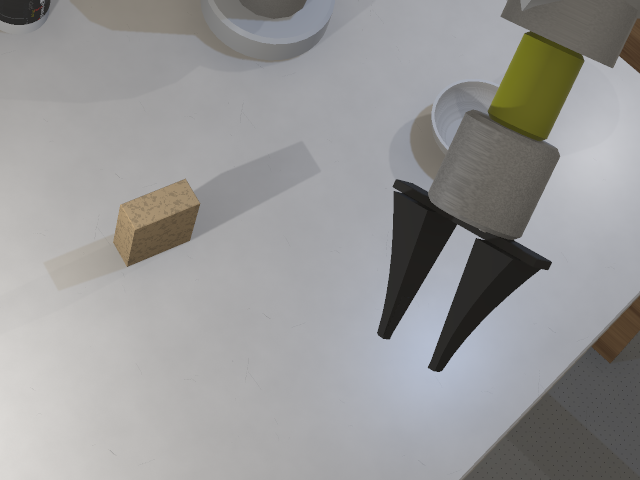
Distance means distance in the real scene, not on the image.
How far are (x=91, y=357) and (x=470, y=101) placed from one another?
452mm

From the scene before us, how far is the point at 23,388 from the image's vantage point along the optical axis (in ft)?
4.464

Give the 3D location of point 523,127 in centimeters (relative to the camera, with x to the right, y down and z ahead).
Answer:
(12.2, -6.7, 97.7)

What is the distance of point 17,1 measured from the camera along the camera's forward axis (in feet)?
4.849

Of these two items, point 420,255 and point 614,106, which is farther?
point 614,106

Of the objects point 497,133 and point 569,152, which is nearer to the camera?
point 497,133

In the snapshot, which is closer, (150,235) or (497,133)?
(497,133)

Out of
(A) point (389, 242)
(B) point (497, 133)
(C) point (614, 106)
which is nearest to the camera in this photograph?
(B) point (497, 133)

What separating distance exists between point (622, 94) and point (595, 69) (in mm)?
37

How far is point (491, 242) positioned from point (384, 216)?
20.66 inches

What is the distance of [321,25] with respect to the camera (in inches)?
61.30

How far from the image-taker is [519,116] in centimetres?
97.7

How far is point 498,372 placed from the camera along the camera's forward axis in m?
1.457

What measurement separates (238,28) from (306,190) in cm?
16.9

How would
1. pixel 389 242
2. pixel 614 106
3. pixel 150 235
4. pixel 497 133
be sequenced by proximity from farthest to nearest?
pixel 614 106
pixel 389 242
pixel 150 235
pixel 497 133

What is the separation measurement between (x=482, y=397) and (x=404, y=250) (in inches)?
17.86

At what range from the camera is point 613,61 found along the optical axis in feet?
3.194

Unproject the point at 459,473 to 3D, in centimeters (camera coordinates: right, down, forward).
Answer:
(12.0, 20.1, 140.3)

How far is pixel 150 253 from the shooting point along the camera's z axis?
1433 millimetres

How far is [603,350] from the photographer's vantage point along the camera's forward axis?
2.358 meters

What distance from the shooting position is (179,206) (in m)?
1.391

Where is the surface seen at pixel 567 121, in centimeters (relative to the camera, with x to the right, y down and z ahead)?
(24.3, -11.6, 160.3)

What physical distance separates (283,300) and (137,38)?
0.300 m
